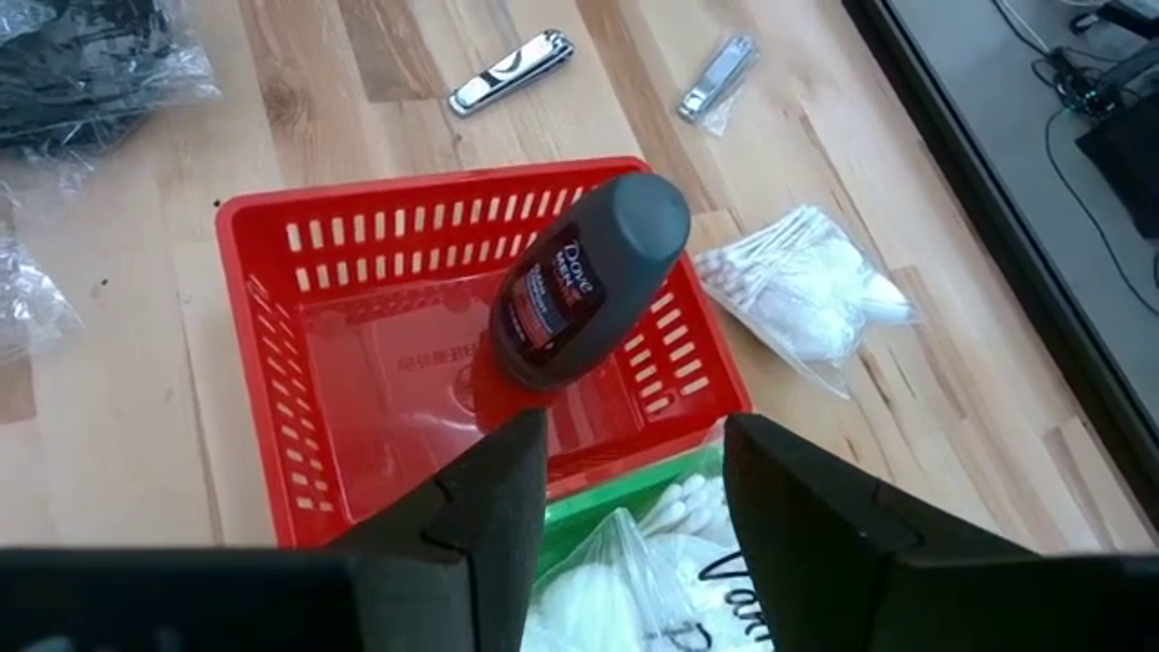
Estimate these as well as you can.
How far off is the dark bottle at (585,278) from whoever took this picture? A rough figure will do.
17 centimeters
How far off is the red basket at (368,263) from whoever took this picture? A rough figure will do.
22 centimeters
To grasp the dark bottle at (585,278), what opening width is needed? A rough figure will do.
4 centimeters
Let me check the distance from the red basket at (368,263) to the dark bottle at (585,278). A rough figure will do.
10 centimeters
